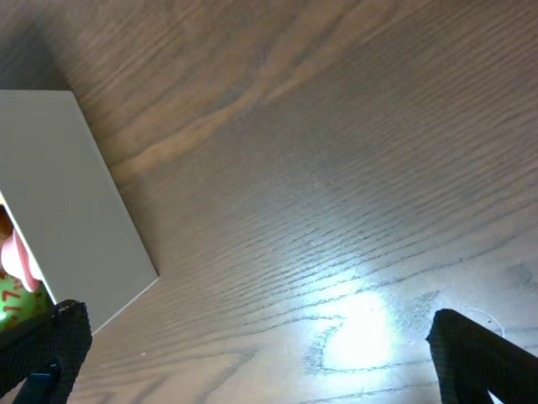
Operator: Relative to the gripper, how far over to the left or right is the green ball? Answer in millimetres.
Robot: left by 229 mm
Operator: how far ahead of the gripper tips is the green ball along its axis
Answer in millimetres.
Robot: 184 mm
